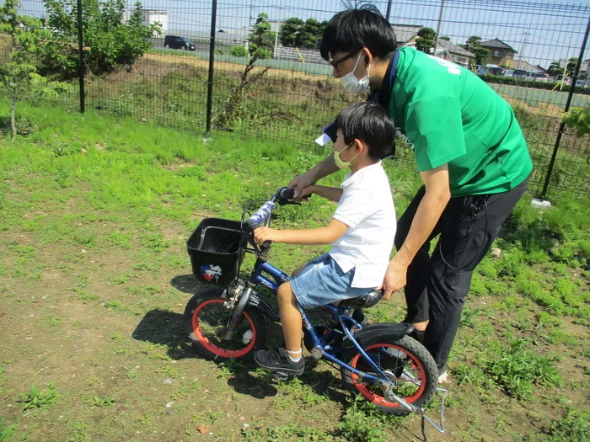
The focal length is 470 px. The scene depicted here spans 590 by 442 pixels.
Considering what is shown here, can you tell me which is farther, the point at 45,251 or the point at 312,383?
the point at 45,251

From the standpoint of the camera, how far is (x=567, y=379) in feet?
10.6

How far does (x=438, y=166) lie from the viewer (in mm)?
2092

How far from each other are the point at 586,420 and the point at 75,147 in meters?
6.46

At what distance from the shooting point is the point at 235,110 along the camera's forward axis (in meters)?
8.42

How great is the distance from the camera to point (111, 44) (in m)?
12.0

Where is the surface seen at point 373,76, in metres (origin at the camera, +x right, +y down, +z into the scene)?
(0.39, -0.72, 2.35)

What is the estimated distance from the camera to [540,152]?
680cm

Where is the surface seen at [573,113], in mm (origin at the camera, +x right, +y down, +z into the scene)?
(2971, -1151, 5035)

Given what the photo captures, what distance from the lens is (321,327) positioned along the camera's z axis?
290 cm

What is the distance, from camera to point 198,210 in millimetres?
5285

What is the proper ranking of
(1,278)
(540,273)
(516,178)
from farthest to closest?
1. (540,273)
2. (1,278)
3. (516,178)

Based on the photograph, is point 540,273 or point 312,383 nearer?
point 312,383

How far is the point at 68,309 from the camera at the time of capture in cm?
347

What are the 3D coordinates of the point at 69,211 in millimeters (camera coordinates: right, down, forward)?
(-2375, -98, 4973)

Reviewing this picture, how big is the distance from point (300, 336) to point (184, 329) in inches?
42.3

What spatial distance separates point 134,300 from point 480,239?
8.39ft

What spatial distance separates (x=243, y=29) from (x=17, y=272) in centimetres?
587

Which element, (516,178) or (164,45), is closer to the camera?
(516,178)

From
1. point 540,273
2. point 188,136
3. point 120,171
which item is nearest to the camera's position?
point 540,273

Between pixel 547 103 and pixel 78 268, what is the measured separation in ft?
20.4

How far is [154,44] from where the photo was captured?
1126 centimetres

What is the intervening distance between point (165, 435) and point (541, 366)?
2462 millimetres
